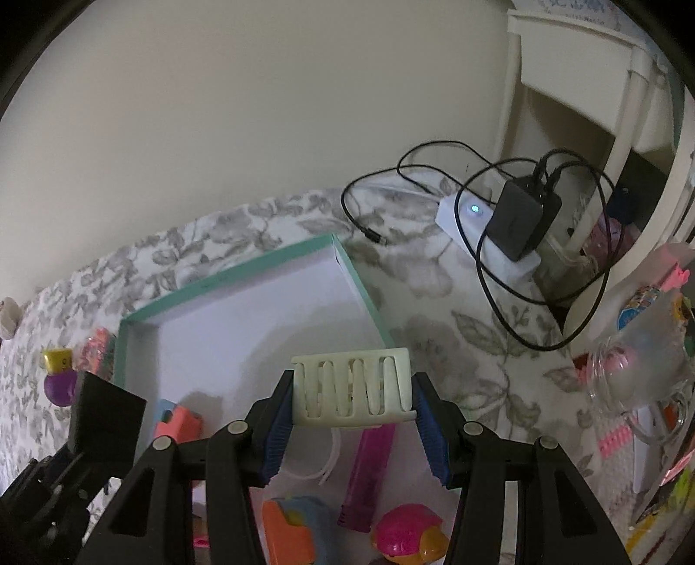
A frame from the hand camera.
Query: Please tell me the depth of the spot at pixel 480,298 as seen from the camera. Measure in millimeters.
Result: 216mm.
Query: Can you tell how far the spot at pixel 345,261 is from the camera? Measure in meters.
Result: 0.214m.
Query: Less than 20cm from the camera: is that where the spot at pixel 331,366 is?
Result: Yes.
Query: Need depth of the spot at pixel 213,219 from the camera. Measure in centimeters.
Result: 30.6cm.
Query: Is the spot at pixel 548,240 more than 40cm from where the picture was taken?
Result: No.
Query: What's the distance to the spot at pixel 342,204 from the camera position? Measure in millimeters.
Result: 291mm.
